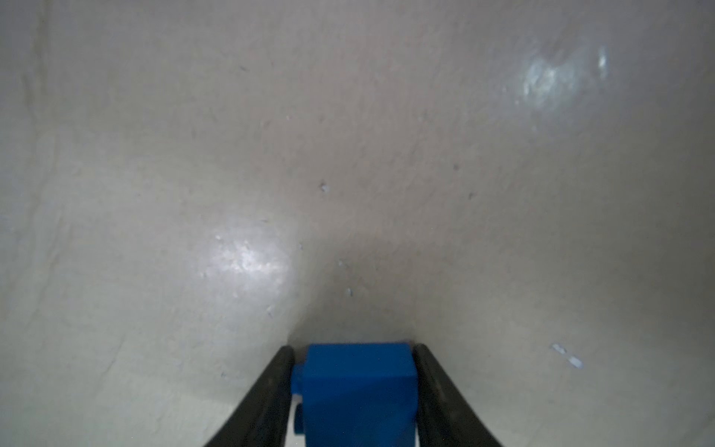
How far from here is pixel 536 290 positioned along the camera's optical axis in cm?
9.2

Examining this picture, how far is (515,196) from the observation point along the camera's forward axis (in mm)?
85

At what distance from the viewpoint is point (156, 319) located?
0.309 ft

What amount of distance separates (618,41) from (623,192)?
0.146 ft

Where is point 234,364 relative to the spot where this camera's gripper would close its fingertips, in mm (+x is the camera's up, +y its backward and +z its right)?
(-2, -3, -45)

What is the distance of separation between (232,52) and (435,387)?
111 millimetres

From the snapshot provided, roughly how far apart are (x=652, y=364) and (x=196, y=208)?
0.179m

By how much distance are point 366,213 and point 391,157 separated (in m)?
0.019

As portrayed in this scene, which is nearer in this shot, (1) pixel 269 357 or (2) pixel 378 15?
(2) pixel 378 15

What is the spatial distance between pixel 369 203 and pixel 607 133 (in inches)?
3.15

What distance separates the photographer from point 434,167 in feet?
0.273

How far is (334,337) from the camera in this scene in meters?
0.095

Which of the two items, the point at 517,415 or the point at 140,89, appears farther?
the point at 517,415

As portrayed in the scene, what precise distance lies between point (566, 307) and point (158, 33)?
6.38 inches

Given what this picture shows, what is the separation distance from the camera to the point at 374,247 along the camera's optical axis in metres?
0.089

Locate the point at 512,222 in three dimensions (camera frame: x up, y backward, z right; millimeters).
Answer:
(-1, -87, 55)

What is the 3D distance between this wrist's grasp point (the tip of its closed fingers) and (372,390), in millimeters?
15

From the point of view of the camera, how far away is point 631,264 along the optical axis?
0.294ft

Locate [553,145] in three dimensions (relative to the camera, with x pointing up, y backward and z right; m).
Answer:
(0.023, -0.082, 0.065)

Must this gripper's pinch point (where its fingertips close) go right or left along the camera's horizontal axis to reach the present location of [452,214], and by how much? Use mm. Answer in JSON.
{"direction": "right", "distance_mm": 35}

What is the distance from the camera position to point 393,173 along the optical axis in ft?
0.275

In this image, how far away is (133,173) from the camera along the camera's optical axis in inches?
3.31

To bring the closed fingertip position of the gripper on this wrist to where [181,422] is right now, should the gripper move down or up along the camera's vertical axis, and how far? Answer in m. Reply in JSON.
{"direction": "down", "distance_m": 0.027}

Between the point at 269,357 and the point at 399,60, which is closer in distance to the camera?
the point at 399,60

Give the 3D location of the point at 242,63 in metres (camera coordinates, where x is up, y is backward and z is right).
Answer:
(0.045, -0.078, -0.034)
